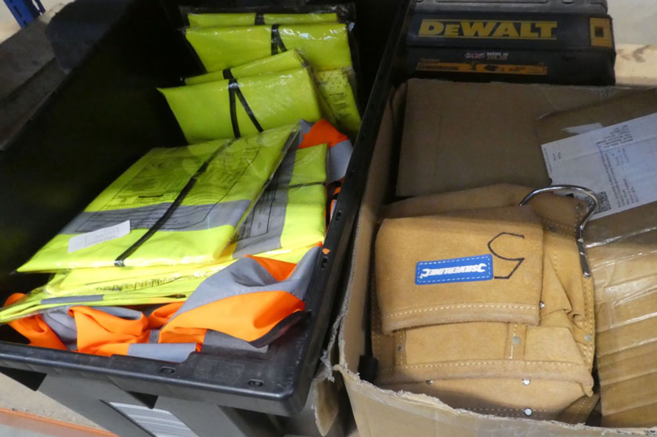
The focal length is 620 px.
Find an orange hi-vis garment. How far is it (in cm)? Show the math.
Location: (191, 322)
Edges: (31, 343), (306, 292)
Apparent size = √((306 - 31)² + (343 - 292)²) = 280 px
Real size ≈ 27.9 cm
Depth = focal length × real size / apparent size = 620 × 27.9 / 280 = 61.8 cm
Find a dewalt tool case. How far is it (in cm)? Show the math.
Location: (514, 39)
Edges: (409, 35), (614, 42)
Apparent size = √((614 - 409)² + (42 - 35)²) = 205 px
Real size ≈ 34.3 cm
Depth = focal length × real size / apparent size = 620 × 34.3 / 205 = 103.7 cm
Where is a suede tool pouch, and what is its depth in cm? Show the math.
Location: (460, 267)
Edges: (377, 278), (541, 258)
Apparent size = √((541 - 377)² + (278 - 258)²) = 165 px
Real size ≈ 19.6 cm
Depth = focal length × real size / apparent size = 620 × 19.6 / 165 = 73.6 cm
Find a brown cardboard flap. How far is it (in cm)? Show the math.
Location: (477, 135)
Edges: (401, 155), (611, 92)
Apparent size = √((611 - 401)² + (155 - 92)²) = 219 px
Real size ≈ 31.8 cm
Depth = focal length × real size / apparent size = 620 × 31.8 / 219 = 90.0 cm
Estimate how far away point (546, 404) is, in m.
0.68
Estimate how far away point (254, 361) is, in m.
0.57
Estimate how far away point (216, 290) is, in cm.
61.0
